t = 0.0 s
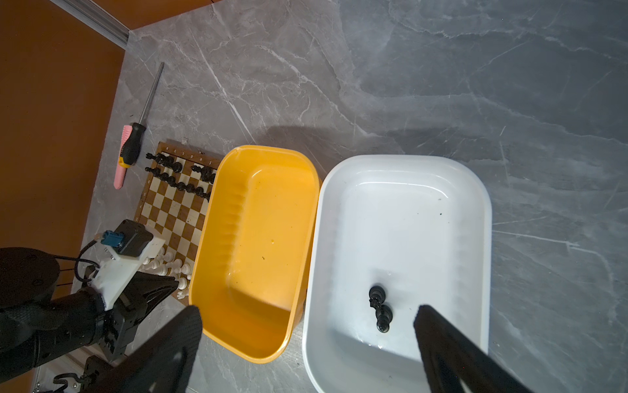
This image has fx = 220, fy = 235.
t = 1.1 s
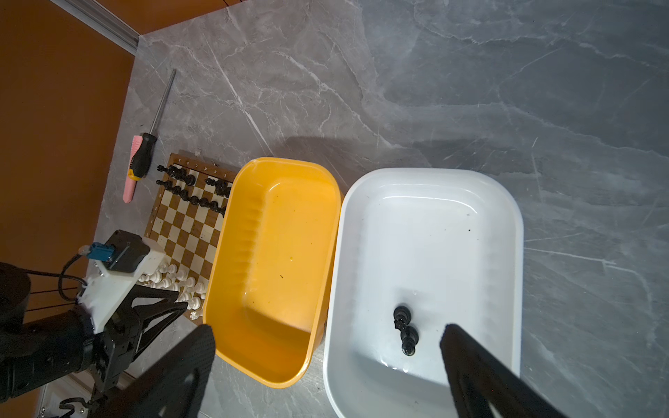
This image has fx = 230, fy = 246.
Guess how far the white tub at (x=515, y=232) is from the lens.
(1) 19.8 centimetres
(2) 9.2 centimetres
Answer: (1) 19.8 centimetres
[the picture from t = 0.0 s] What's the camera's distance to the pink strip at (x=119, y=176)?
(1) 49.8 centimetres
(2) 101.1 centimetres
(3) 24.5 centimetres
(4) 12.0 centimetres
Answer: (1) 49.8 centimetres
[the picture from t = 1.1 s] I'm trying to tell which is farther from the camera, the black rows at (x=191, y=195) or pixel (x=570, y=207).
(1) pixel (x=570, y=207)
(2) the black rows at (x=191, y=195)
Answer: (2) the black rows at (x=191, y=195)
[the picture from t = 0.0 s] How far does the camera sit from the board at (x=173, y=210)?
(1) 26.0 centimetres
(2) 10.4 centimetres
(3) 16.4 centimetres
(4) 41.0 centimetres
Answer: (4) 41.0 centimetres
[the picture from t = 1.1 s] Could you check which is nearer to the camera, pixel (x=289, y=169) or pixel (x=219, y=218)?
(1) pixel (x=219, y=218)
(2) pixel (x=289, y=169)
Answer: (2) pixel (x=289, y=169)
